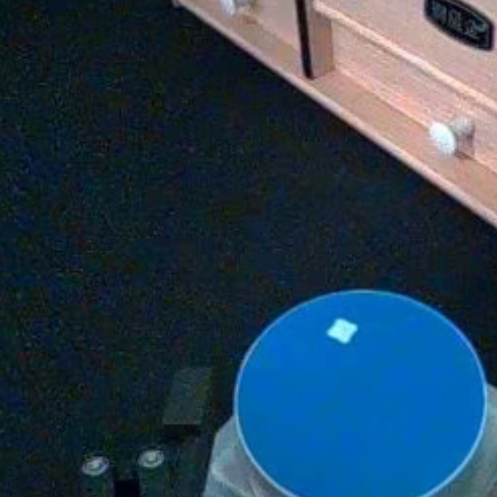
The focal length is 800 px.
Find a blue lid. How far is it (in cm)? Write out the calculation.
Position in the image: (362, 384)
Edges: (235, 403), (485, 403)
Span in pixels = 485 - 235 = 250 px
Physical span ~ 5.2 cm
Depth = focal length * physical span / span in pixels = 800 * 5.2 / 250 = 16.6 cm
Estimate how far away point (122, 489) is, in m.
0.13
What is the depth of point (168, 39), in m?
0.39
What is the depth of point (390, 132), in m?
0.31
